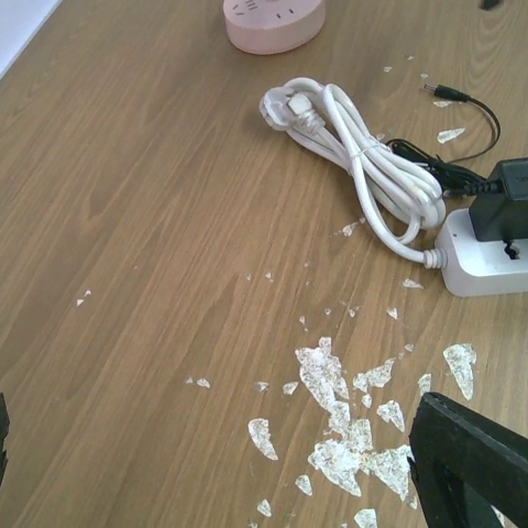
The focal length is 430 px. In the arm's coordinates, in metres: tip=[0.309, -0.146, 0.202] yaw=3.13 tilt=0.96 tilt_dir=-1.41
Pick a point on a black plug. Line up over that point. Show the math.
Black plug: pixel (520, 211)
Going straight down, the gripper lands at: (281, 472)
Error right in the image ≈ 0.145 m
Error up in the image ≈ 0.121 m
Image right, in the arm's axes = (cos(yaw), sin(yaw)) = (cos(3.13), sin(3.13)) = (-1.000, 0.012)
Image up, in the arm's axes = (-sin(yaw), cos(yaw)) = (-0.012, -1.000)
Move = error right × image right + error up × image up = 0.145 × (-1.000, 0.012) + 0.121 × (-0.012, -1.000) = (-0.146, -0.119) m
Goal = tip + move = (0.309, -0.146) + (-0.146, -0.119) = (0.163, -0.265) m
Length of the move = √((-0.146)² + (-0.119)²) = 0.188 m
Already lined up (within 0.02 m)? 0.188 ≥ 0.02, so no
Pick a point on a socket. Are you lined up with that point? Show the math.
Socket: pixel (262, 26)
Going straight down, the gripper lands at: (281, 472)
Error right in the image ≈ 0.020 m, after correcting for the viewing angle (in raw pixels, the point is left of the landing spot)
Error up in the image ≈ 0.379 m
Image right, in the arm's axes = (cos(yaw), sin(yaw)) = (cos(3.13), sin(3.13)) = (-1.000, 0.012)
Image up, in the arm's axes = (-sin(yaw), cos(yaw)) = (-0.012, -1.000)
Move = error right × image right + error up × image up = 0.020 × (-1.000, 0.012) + 0.379 × (-0.012, -1.000) = (-0.025, -0.379) m
Goal = tip + move = (0.309, -0.146) + (-0.025, -0.379) = (0.284, -0.525) m
Length of the move = √((-0.025)² + (-0.379)²) = 0.380 m
Lined up (within 0.02 m)? 0.380 ≥ 0.02, so no
